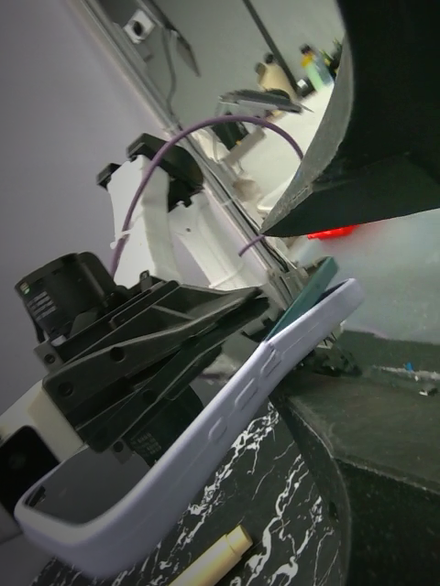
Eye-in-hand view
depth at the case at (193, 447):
3.3 inches
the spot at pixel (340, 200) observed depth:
3.5 inches
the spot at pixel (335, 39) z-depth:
92.0 inches
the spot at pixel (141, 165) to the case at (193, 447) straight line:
16.2 inches
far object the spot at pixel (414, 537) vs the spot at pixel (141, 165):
the spot at pixel (141, 165)
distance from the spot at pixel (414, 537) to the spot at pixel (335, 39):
116.8 inches
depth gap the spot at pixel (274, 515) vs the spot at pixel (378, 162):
14.7 inches
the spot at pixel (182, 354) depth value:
7.3 inches
